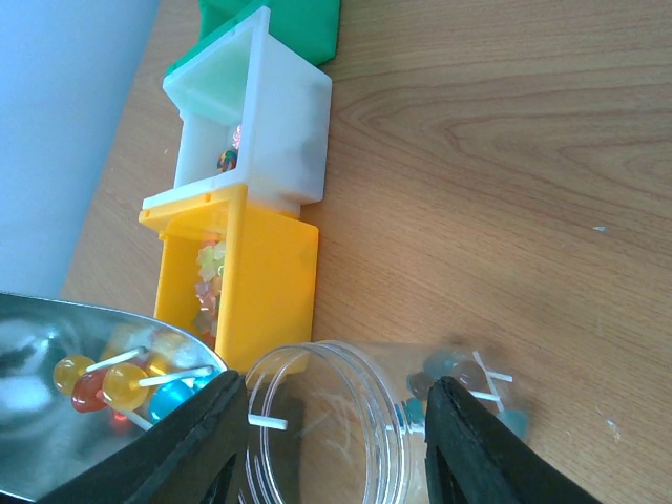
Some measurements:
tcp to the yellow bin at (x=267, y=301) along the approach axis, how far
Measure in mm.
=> 142 mm
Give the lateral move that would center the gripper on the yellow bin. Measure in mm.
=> 46 mm to the left
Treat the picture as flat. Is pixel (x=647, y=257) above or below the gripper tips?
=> above
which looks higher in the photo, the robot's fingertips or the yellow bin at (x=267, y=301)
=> the yellow bin at (x=267, y=301)
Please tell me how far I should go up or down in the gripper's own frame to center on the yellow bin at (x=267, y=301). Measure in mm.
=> 66 mm down
